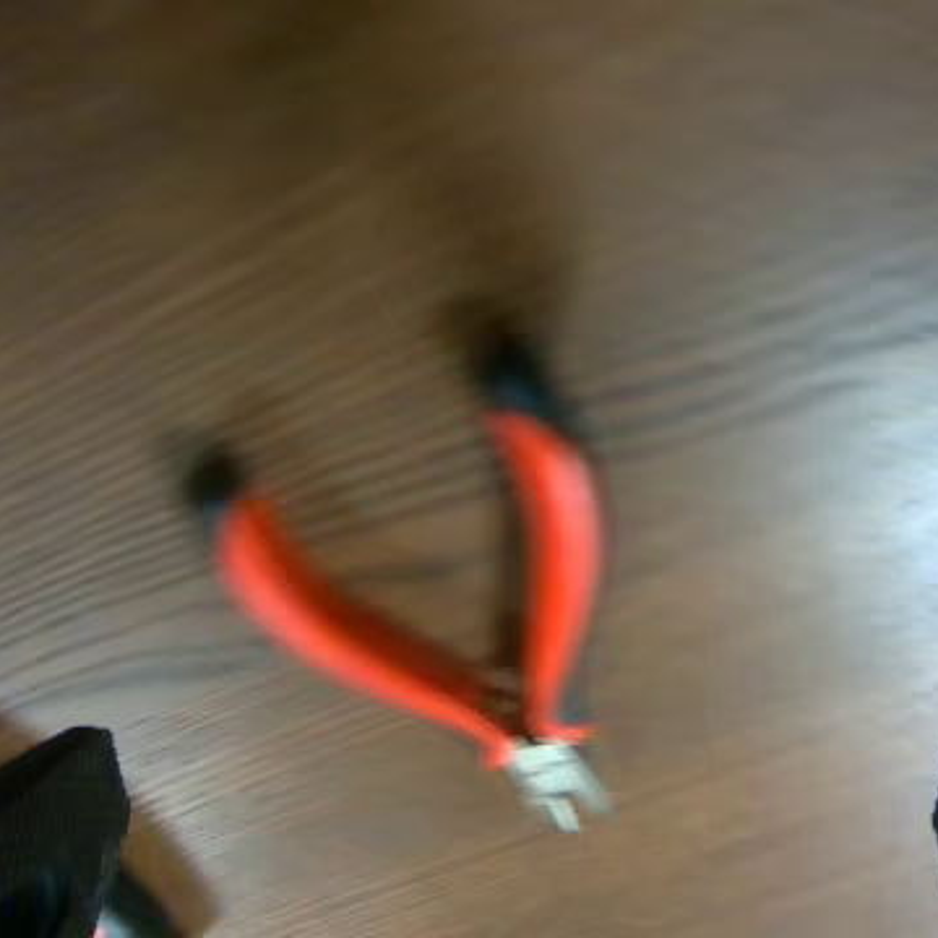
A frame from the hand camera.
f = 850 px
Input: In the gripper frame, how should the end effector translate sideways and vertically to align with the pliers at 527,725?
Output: 0.1 centimetres to the left, 4.7 centimetres down
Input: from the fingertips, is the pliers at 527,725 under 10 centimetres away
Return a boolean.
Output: True
